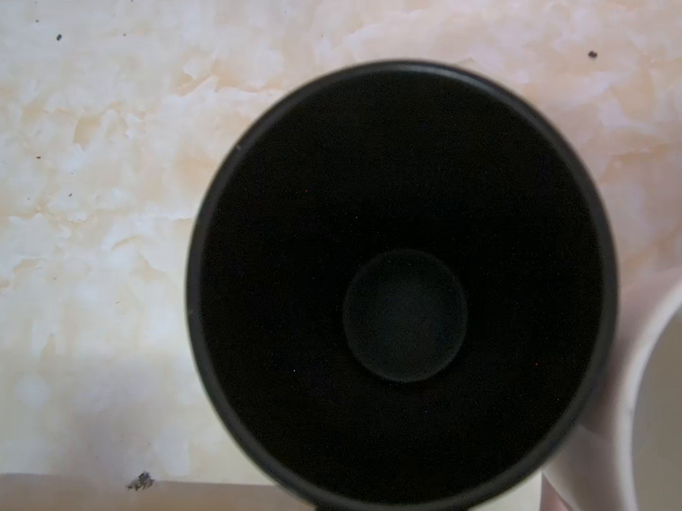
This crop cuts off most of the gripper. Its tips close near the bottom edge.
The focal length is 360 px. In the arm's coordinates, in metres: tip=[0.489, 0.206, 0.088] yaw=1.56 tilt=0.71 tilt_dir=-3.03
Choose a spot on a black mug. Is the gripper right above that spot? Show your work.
Black mug: at (398, 282)
Where the gripper would land: (381, 487)
Gap right in the picture ≈ 0.002 m
Gap up in the picture ≈ 0.065 m
Picture right, in the arm's axes = (cos(yaw), sin(yaw)) = (cos(1.56), sin(1.56)) = (0.011, 1.000)
Picture up, in the arm's axes = (-sin(yaw), cos(yaw)) = (-1.000, 0.011)
Move = gap right × picture right + gap up × picture up = 0.002 × (0.011, 1.000) + 0.065 × (-1.000, 0.011) = (-0.065, 0.003) m
Goal = tip + move = (0.489, 0.206) + (-0.065, 0.003) = (0.424, 0.209) m
Length of the move = √((-0.065)² + 0.003²) = 0.065 m
Lined up (within 0.02 m)? 0.065 ≥ 0.02, so no
